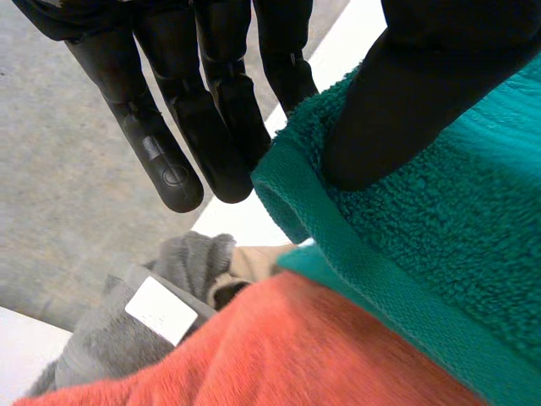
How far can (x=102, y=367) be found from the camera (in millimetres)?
226

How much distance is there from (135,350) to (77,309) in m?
0.459

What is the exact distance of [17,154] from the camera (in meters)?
0.517

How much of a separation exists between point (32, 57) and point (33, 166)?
6.53 inches

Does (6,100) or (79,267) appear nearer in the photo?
(6,100)

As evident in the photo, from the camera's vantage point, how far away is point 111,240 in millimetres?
596

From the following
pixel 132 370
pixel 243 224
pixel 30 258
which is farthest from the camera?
pixel 30 258

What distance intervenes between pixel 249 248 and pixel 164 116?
1.234 feet

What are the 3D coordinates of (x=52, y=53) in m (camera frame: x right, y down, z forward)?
(-0.337, -0.235, 0.508)

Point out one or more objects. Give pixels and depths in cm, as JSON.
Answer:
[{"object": "white tag", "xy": [161, 310], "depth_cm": 23.3}]

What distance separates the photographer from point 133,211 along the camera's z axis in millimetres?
600

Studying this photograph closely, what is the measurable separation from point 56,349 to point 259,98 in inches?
22.29

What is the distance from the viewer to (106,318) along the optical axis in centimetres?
24.3

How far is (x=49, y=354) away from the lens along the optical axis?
0.528 metres

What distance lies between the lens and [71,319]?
598mm

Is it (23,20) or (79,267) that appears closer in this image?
(23,20)

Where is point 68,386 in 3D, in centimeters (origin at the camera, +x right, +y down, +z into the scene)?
(-13.9, 12.4, 22.5)

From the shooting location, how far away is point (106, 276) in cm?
60.5
